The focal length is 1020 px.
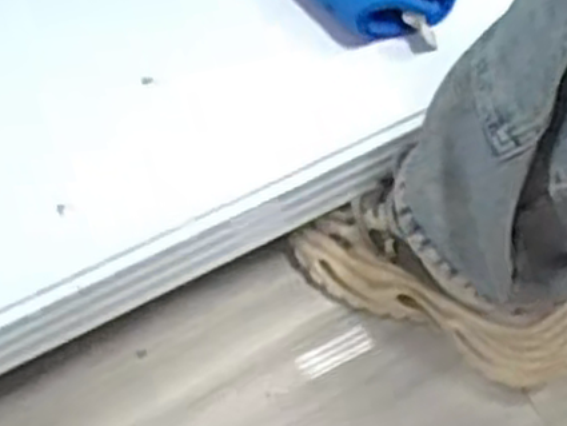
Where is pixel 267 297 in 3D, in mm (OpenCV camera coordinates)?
(-12, 71, 869)

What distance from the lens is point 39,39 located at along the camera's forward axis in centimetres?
103.3

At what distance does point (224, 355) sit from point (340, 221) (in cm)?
14.7

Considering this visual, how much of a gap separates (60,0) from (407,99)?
434mm

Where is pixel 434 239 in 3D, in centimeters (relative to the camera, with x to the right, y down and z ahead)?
(10.5, 1.8, 70.8)

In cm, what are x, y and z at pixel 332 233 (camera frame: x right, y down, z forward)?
(4.1, 1.6, 83.5)

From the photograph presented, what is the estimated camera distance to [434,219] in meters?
0.699

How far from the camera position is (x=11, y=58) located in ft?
3.408

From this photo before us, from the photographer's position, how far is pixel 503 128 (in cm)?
60.7

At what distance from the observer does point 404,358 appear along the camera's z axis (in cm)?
82.1

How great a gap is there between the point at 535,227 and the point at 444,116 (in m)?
0.098

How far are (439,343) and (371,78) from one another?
44.7 cm

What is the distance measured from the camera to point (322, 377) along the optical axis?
82.6 centimetres

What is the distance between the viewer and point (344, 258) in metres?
0.839

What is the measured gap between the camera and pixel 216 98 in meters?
1.172

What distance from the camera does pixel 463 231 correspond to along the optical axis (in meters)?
0.682

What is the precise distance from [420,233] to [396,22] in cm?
20.0

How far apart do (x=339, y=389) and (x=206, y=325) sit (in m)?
0.127
